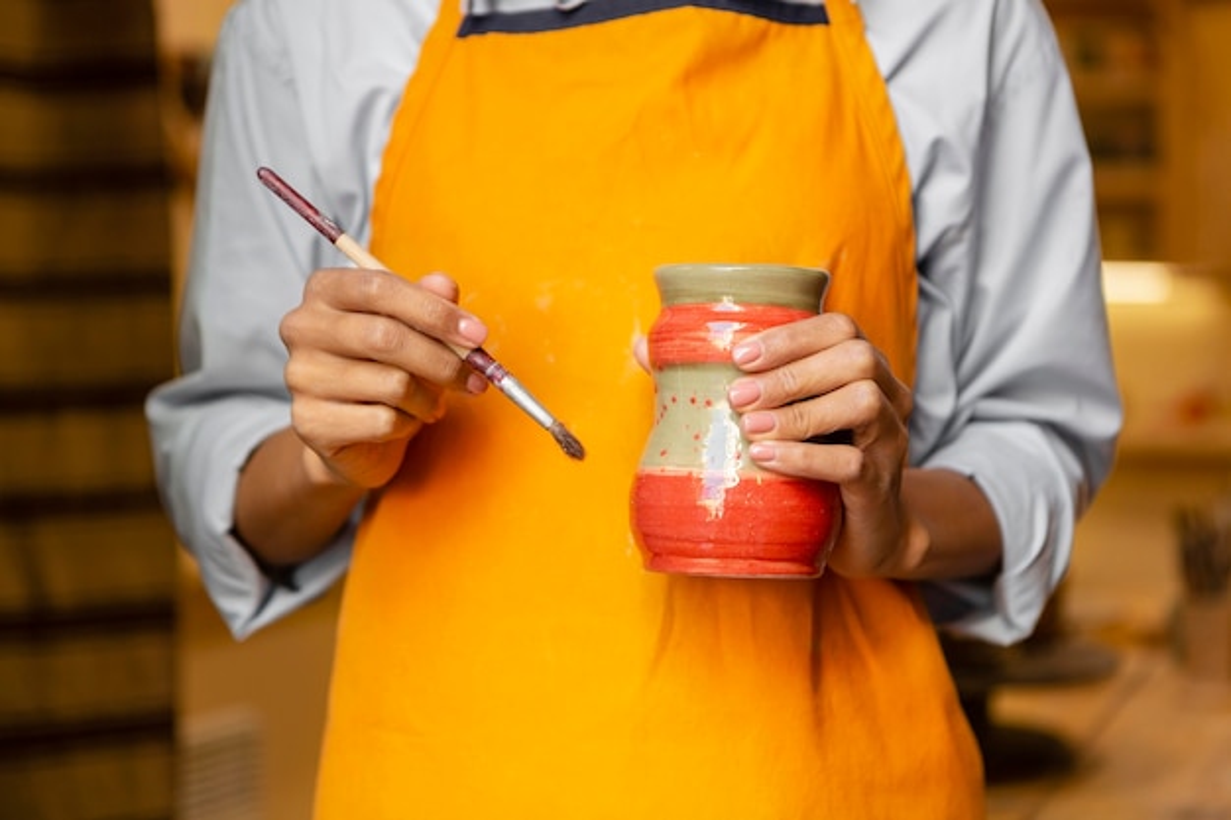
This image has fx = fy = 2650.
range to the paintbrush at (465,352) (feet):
3.9
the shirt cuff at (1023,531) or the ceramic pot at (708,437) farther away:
shirt cuff
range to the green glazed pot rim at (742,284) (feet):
3.8
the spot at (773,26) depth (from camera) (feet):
4.4
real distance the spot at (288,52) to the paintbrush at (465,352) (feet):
0.9
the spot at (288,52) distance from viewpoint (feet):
4.6
